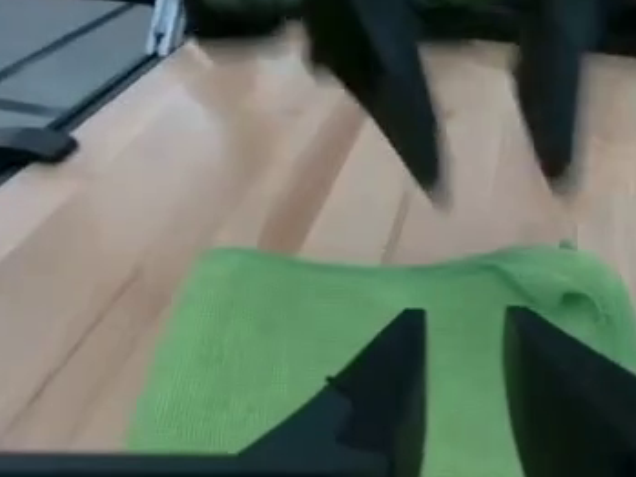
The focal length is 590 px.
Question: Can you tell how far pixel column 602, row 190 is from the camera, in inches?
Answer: 13.2

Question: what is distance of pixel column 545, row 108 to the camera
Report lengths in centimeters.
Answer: 16.4

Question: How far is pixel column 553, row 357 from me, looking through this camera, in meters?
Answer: 0.078

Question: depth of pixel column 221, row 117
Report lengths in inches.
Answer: 16.6

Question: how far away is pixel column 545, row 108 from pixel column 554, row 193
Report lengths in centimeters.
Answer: 18.6

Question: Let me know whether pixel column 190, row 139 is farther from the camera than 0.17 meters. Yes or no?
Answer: yes

